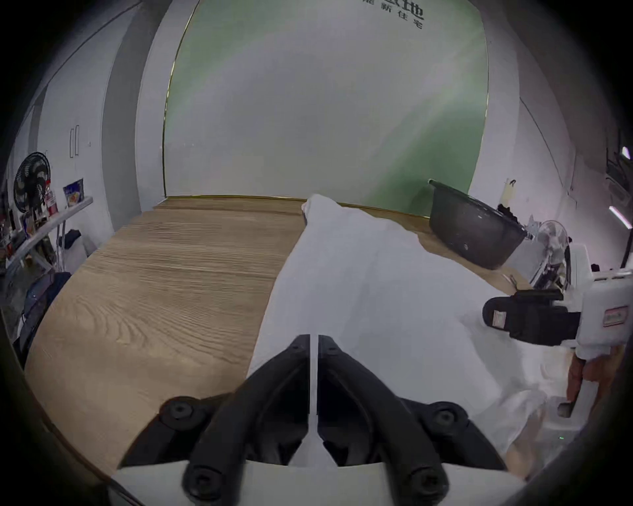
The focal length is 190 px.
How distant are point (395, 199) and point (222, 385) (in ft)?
2.180

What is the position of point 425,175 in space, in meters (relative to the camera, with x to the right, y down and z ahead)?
(0.393, -0.285, 0.564)

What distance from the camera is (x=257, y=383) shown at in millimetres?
62

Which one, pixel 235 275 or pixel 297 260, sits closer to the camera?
pixel 235 275

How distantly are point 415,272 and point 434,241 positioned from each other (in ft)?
0.823

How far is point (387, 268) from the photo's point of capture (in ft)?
0.914

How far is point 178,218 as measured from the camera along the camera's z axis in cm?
32.9

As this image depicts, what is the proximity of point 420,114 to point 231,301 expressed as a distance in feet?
2.344

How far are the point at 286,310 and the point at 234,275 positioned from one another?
86mm

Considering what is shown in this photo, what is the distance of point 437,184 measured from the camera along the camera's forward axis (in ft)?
1.451

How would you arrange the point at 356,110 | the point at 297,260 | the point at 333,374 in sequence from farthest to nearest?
the point at 356,110 → the point at 297,260 → the point at 333,374

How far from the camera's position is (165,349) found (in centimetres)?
12.0

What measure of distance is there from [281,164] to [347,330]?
45.1 centimetres

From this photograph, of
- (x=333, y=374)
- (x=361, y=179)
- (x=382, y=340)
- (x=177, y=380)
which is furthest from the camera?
(x=361, y=179)

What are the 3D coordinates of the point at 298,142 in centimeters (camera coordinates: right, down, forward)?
(-4.7, -29.9, 44.5)

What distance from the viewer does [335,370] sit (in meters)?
0.074

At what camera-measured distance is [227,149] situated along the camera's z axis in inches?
16.15

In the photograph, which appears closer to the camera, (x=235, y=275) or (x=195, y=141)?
(x=235, y=275)

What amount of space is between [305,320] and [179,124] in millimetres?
563

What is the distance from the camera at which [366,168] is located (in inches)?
20.44

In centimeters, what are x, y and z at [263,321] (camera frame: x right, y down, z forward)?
(-5.3, 6.8, 17.7)

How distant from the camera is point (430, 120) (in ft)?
1.484

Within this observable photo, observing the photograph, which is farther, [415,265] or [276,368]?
[415,265]
